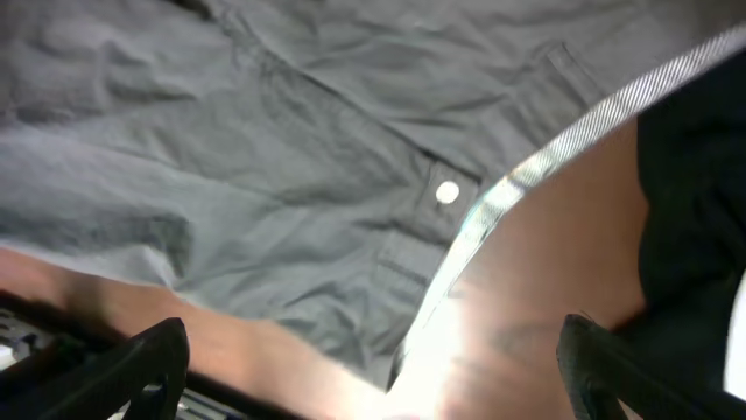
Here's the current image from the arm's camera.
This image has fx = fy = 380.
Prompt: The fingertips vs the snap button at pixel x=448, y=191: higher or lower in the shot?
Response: In the shot, the fingertips appear lower than the snap button at pixel x=448, y=191.

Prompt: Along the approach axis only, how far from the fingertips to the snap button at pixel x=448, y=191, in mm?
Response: Roughly 216 mm.

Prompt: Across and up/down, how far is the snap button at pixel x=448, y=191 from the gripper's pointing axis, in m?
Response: You'd move 0.063 m right and 0.045 m down.

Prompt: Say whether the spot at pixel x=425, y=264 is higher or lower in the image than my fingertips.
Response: In the image, the spot at pixel x=425, y=264 appears higher than the fingertips.

